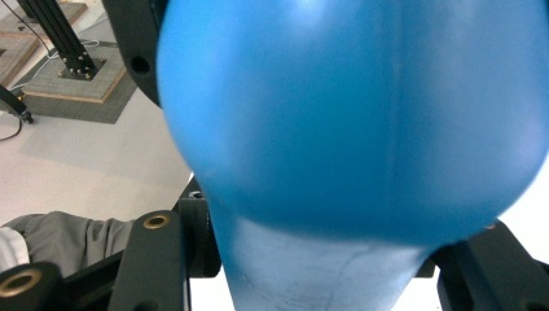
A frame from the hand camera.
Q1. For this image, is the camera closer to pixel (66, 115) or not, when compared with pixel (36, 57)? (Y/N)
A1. Y

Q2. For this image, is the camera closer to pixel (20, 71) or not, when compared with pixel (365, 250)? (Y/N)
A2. N

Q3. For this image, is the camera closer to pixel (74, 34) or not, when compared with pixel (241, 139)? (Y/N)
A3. N

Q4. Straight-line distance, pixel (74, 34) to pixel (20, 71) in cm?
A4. 42

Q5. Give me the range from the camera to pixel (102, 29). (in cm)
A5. 169

